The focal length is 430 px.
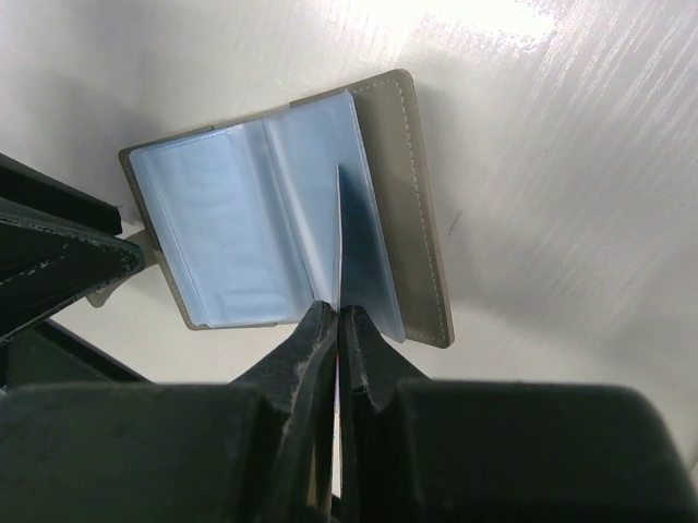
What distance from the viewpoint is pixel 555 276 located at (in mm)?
176

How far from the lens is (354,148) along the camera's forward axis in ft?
0.528

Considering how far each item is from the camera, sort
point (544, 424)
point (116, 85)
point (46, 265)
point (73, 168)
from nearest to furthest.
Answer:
point (544, 424) → point (46, 265) → point (116, 85) → point (73, 168)

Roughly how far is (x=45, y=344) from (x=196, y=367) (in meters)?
0.134

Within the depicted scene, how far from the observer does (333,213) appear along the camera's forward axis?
0.578 feet

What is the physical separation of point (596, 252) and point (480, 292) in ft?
0.158

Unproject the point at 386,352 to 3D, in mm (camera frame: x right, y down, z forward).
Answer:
(6, 20, 95)

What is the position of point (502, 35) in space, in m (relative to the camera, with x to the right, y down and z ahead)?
(0.051, -0.082, 0.149)

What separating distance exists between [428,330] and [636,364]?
3.44 inches

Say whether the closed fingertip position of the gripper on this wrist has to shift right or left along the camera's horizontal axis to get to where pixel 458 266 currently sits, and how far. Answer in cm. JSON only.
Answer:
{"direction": "right", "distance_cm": 4.6}

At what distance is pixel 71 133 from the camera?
22.1 centimetres

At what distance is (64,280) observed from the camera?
178 mm

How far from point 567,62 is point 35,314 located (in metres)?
0.230

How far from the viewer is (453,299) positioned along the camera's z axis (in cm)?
19.3

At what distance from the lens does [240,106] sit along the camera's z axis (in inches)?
7.38

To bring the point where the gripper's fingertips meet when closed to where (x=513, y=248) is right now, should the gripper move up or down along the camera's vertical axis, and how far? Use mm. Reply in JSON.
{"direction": "up", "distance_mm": 25}

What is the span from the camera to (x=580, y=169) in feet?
0.518

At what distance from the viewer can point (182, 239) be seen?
0.208 m

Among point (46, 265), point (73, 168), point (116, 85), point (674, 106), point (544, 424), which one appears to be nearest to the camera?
point (544, 424)

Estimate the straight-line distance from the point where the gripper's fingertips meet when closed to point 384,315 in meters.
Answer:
0.035

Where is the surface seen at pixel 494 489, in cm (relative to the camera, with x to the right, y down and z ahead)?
(0.9, 1.5, 2.8)

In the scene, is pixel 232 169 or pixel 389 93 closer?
pixel 389 93

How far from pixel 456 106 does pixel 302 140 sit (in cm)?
6.1

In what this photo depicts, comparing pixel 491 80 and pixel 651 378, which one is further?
pixel 651 378

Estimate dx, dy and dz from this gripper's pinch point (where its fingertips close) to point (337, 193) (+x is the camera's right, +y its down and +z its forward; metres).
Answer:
(-0.006, -0.047, 0.019)

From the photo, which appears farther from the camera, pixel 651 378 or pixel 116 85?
pixel 116 85

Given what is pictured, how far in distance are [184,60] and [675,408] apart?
0.865 ft
